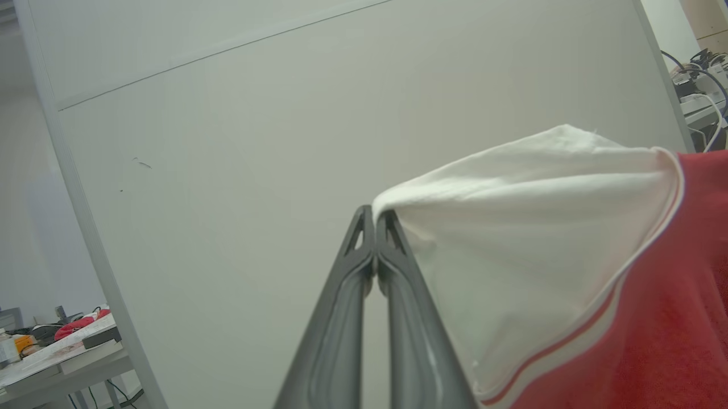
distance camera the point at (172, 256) 46.2 cm
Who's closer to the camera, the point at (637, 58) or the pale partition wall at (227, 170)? the pale partition wall at (227, 170)
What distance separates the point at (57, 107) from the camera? 47.0 cm
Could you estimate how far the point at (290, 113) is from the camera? 48.5 cm
